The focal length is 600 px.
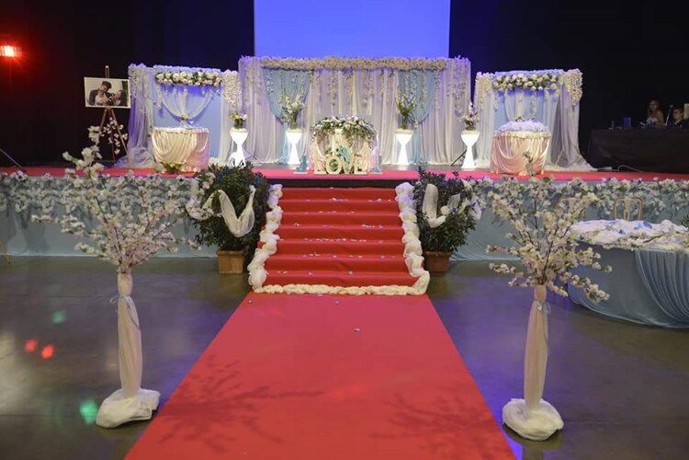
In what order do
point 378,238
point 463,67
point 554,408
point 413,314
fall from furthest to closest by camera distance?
point 463,67 → point 378,238 → point 413,314 → point 554,408

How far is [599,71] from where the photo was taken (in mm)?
12383

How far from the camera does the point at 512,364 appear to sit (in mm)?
4301

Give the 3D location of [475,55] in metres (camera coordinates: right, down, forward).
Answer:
(2.78, -3.70, 12.82)

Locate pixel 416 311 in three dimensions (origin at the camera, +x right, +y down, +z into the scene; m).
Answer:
(0.66, 0.74, 5.48)

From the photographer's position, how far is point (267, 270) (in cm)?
635

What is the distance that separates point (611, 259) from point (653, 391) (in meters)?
1.68

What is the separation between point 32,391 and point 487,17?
11.6 metres

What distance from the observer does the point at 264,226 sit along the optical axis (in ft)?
23.2

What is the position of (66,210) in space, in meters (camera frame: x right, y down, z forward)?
(-3.46, -0.25, 7.52)

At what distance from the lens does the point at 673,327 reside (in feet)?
16.9

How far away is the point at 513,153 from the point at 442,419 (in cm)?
661

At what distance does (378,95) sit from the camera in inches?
454

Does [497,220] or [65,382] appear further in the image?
[497,220]

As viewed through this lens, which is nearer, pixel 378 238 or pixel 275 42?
pixel 378 238

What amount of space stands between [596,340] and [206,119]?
27.6 feet

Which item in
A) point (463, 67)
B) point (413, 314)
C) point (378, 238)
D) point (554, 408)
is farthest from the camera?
point (463, 67)

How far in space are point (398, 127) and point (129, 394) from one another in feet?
29.1

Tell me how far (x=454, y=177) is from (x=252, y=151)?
5.05m

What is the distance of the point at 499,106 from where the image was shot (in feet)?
37.1

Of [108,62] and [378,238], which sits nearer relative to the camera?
[378,238]

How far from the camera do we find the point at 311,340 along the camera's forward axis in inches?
184

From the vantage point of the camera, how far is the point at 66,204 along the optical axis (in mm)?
7633
